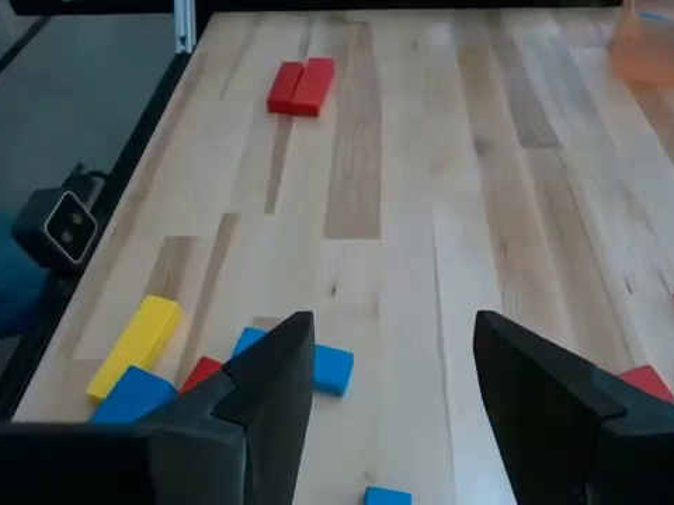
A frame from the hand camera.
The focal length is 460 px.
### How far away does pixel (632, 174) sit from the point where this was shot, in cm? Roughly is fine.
The camera is 40 centimetres from pixel (632, 174).

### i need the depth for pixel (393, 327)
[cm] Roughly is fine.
The depth is 32 centimetres.

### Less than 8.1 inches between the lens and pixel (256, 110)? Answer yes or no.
no

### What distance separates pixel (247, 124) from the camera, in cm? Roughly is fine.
It's about 47 centimetres away.

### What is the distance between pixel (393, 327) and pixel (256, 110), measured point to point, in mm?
Just about 290 millimetres.

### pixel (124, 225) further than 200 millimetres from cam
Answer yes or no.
yes

